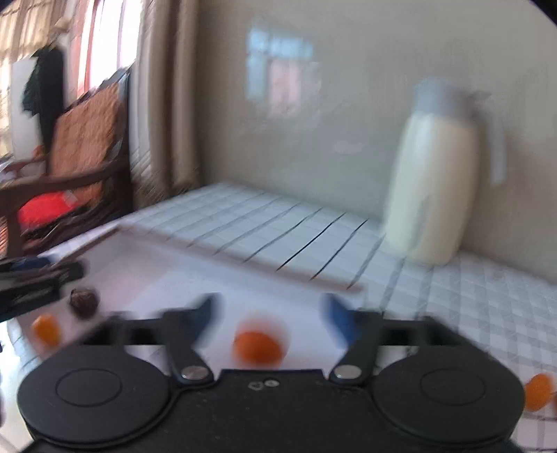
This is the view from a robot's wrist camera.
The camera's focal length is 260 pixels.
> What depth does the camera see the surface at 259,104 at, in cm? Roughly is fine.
54
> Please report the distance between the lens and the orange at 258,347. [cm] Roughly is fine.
18
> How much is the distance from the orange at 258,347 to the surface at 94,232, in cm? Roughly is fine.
40
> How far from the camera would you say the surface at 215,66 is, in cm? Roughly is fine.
57
